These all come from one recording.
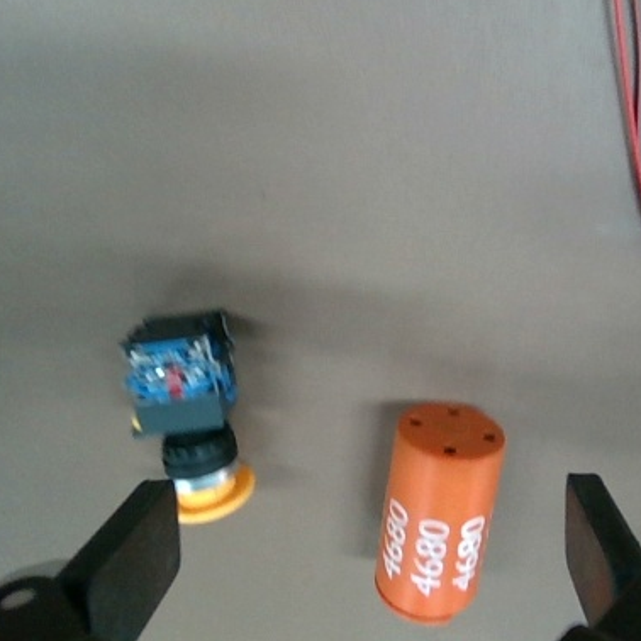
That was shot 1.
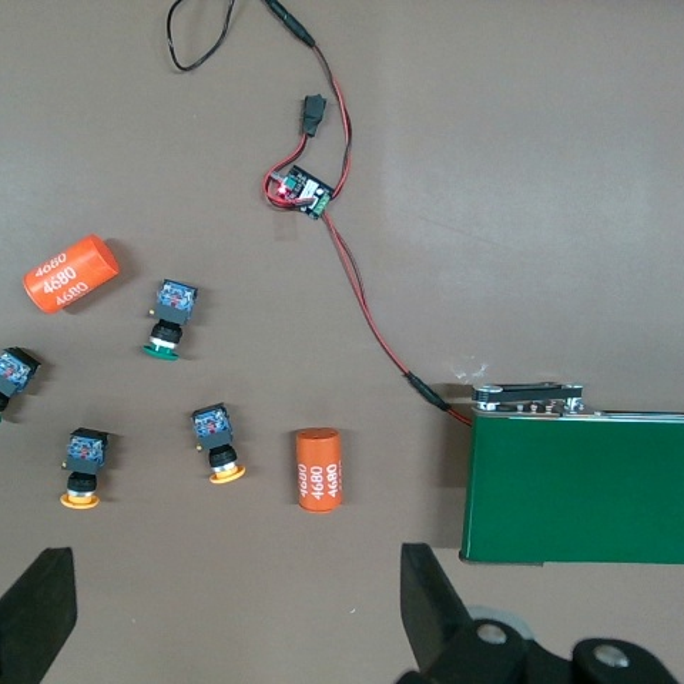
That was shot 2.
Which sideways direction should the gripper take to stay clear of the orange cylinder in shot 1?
Left.

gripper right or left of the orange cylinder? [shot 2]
Right.

